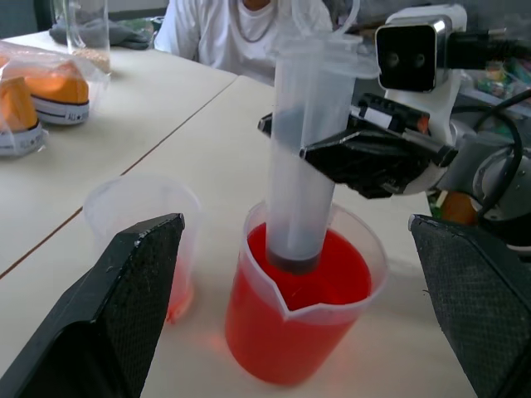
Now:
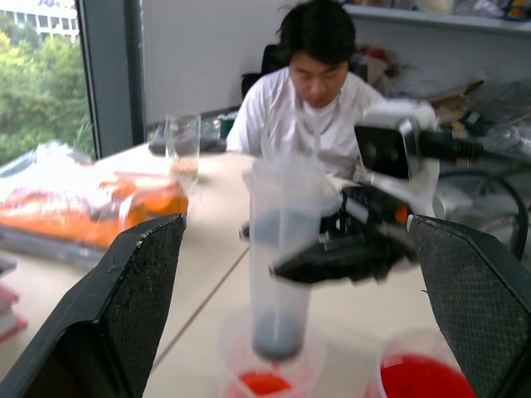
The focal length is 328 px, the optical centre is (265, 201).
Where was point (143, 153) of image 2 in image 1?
[43, 40]
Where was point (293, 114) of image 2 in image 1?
[226, 15]
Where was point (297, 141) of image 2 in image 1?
[230, 47]
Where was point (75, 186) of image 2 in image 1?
out of view
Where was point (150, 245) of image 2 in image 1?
on the gripper
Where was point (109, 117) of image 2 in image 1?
out of view
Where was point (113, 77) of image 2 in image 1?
out of view
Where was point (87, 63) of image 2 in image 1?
out of view
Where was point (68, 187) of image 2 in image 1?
out of view
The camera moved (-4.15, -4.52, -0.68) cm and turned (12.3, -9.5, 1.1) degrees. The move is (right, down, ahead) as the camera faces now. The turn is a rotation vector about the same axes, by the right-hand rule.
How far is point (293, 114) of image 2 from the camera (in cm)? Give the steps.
In image 1: (226, 15)
Lens distortion: small
Corrected for the turn = (226, 15) rotated by (-12.3, 9.5, -1.1) degrees = (279, 100)
Shift in x = 279 − 293 = -14 px
Pixels from centre = 279 − 265 = 14 px
Depth = (focal length × move right − pixels from centre × move ahead) / shift = (328 × (-4.15) − 14 × (-0.68)) / (-14) = (-1361.2 − (-9.52)) / (-14) = -1351.68 / (-14) = 96.5 cm
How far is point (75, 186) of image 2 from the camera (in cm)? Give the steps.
In image 1: out of view, so can't triangulate
Depth by eye ≈ 37.9 cm
